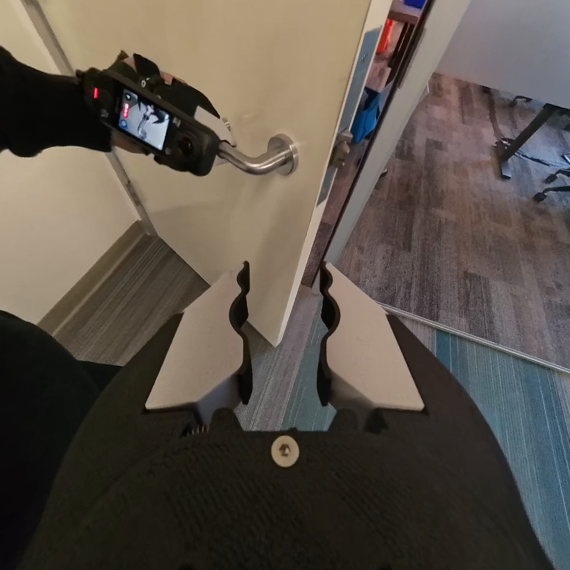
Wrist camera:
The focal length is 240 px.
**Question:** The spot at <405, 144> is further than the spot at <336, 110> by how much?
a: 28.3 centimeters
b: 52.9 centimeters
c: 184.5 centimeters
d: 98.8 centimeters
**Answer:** c

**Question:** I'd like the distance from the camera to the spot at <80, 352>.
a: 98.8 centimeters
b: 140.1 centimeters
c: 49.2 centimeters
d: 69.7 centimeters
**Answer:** a

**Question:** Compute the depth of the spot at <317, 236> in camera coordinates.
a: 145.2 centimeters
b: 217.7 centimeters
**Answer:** a

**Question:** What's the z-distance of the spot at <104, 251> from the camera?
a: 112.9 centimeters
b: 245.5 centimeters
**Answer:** a

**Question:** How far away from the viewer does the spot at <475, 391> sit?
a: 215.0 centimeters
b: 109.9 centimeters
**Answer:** b

